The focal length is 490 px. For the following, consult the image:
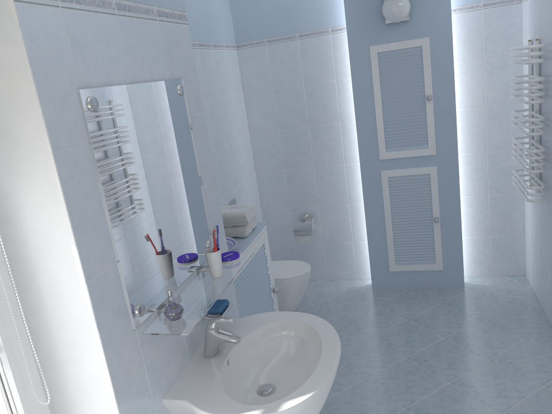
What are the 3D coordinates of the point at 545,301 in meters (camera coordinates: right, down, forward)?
(1.78, 0.62, 3.27)

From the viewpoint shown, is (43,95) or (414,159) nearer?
(43,95)

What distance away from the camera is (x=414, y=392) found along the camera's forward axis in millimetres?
2709

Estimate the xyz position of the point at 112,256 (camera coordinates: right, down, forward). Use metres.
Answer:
(-0.45, 0.14, 1.35)

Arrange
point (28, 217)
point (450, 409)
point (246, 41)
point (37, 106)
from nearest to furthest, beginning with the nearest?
point (37, 106), point (28, 217), point (450, 409), point (246, 41)

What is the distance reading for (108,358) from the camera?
1.31m

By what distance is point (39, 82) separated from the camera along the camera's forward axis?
44.5 inches

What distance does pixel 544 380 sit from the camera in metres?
2.66

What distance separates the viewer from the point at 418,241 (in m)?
3.79

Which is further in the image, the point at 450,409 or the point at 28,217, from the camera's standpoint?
the point at 450,409

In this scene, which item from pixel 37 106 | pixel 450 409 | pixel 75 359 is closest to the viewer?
pixel 37 106

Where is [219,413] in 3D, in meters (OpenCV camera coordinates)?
(-0.17, 0.60, 1.45)

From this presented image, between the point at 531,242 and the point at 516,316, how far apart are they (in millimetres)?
591

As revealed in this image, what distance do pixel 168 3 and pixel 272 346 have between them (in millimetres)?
1336

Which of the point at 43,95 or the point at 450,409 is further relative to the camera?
the point at 450,409

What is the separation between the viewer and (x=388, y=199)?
3.75m

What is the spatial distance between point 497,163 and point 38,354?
335 cm

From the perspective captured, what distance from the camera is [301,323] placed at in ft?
6.32

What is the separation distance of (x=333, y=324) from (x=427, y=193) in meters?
1.19

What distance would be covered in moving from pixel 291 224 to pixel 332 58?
1.39 m

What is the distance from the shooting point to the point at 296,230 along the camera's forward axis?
408 cm

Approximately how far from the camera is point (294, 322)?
1.94m

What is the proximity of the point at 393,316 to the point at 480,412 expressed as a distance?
1096 mm
